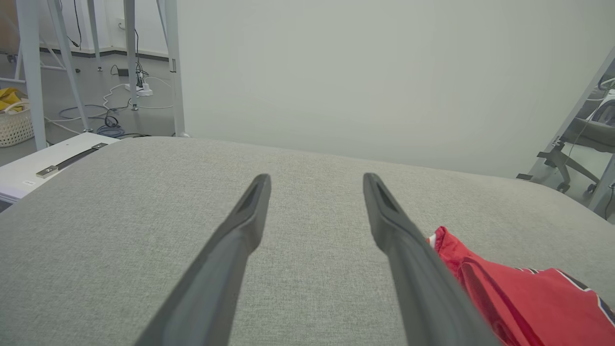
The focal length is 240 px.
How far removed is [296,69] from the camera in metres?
0.63

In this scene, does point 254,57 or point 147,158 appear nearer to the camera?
point 147,158

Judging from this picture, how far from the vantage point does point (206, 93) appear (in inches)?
26.01

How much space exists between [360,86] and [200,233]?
556 millimetres

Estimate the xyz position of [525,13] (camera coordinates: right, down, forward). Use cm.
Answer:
(54.7, -37.7, 55.3)

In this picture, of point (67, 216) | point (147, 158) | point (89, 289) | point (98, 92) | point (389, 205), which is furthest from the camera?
point (98, 92)

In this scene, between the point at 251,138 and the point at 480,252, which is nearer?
the point at 480,252

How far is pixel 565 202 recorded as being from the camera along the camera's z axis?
0.50 m

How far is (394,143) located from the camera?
28.86 inches

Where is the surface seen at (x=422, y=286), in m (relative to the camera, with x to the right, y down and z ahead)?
(0.030, 0.032, 0.059)

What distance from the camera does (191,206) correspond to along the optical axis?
0.958 feet

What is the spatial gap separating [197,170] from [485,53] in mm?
749

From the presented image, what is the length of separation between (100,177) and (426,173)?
0.58 metres

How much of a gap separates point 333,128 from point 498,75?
47.5 centimetres

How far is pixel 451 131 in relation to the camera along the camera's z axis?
2.339 feet

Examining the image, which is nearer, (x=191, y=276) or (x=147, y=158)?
(x=191, y=276)

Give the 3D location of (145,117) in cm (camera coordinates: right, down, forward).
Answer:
(-95.4, -27.3, 136.2)

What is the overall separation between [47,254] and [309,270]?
25.7cm

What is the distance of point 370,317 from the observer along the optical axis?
8.38 inches

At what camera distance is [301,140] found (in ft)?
2.39

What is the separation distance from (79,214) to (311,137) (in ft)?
1.84

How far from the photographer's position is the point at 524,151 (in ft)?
2.46

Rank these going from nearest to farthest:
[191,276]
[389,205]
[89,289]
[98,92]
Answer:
[191,276]
[389,205]
[89,289]
[98,92]
